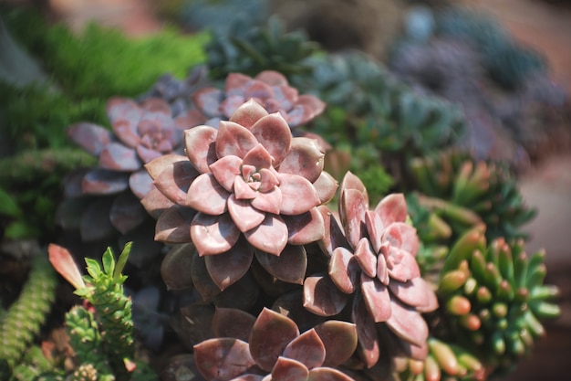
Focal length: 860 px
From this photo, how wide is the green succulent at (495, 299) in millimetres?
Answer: Approximately 67 mm.
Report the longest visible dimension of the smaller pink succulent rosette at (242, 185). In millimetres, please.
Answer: Approximately 87 mm.
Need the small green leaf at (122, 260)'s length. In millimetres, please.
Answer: Approximately 18 mm.
